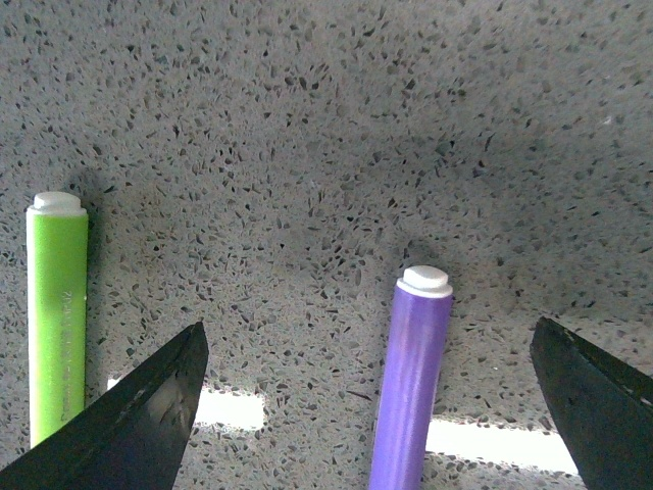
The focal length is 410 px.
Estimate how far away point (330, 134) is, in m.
0.114
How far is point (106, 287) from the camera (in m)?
0.133
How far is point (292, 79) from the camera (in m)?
0.113
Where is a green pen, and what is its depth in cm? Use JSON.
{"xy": [56, 327], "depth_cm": 12.7}
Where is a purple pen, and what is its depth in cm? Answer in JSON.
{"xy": [411, 389], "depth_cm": 11.3}
